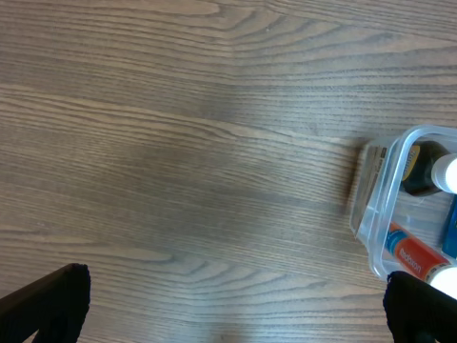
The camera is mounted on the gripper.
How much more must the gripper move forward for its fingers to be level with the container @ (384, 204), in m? Approximately 0.141m
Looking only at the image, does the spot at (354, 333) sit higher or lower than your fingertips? Lower
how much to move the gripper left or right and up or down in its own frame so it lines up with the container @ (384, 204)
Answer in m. Right 0.120m / down 0.060m
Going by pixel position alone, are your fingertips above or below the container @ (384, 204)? Below
